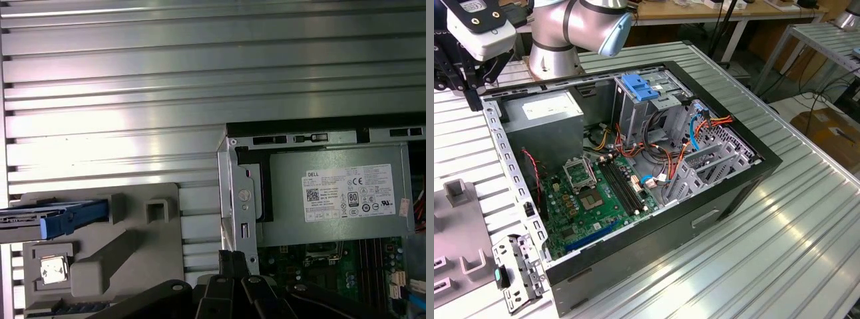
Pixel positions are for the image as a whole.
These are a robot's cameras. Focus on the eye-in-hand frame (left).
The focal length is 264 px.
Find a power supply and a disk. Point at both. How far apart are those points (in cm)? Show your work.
Power supply: pixel (333, 199), depth ~ 21.8 cm
Disk: pixel (55, 216), depth ~ 21.4 cm
Offset in the image plane ~ 23.0 cm
Depth offset = 21.8 - 21.4 = 0.4 cm
Straight-line distance = sqrt(offset in the image plane**2 + depth offset**2) = sqrt(23.0**2 + 0.4**2) = 23.0 cm
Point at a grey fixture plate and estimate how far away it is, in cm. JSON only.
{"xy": [133, 266], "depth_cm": 36.1}
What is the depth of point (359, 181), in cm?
21.9
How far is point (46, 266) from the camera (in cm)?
34.4
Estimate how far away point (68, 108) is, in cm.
37.3
